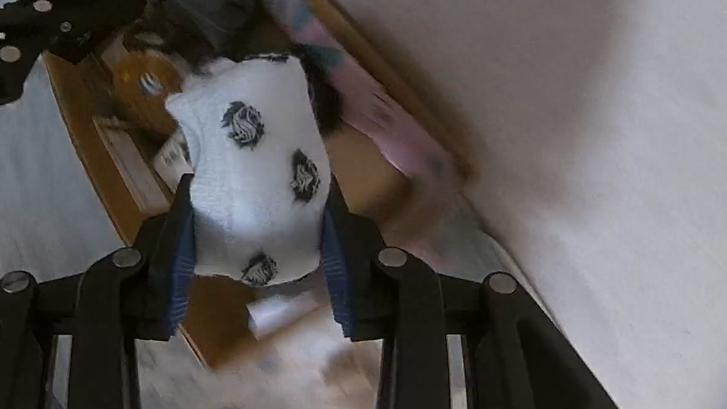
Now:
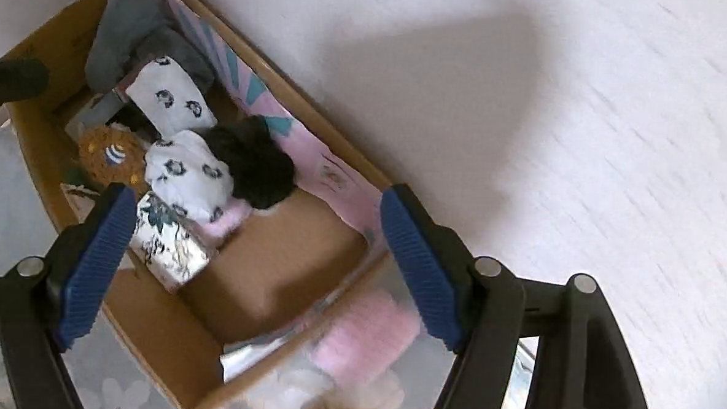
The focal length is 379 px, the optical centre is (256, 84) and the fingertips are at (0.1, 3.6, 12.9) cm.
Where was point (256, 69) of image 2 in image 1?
out of view
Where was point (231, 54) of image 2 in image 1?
out of view
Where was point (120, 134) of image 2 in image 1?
[156, 61]
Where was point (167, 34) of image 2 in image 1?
out of view
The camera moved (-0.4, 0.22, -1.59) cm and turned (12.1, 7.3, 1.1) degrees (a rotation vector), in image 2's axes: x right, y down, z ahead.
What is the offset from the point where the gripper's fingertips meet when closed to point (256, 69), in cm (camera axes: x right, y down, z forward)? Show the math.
Match in image 1: out of view, so can't triangulate
Estimated depth ≈ 27.0 cm
Right of the camera = (x - centre x) · depth / focal length = (256 - 256) · 27.0 / 379 = 0.0 cm
Down from the camera = (y - centre y) · depth / focal length = (69 - 84) · 27.0 / 379 = -1.1 cm
From the fingertips = (right, down, depth) - fingertips = (0.0, -1.1, 27.0) - (0.1, 3.6, 12.9) = (-0.1, -4.7, 14.1) cm
Between the fingers? no
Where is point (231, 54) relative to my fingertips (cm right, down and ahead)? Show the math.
Match in image 1: out of view, so can't triangulate
Estimated depth ≈ 28.8 cm
Right of the camera = (x - centre x) · depth / focal length = (231 - 256) · 28.8 / 379 = -1.9 cm
Down from the camera = (y - centre y) · depth / focal length = (54 - 84) · 28.8 / 379 = -2.3 cm
From the fingertips = (right, down, depth) - fingertips = (-1.9, -2.3, 28.8) - (0.1, 3.6, 12.9) = (-2.0, -5.9, 15.9) cm
Between the fingers? no
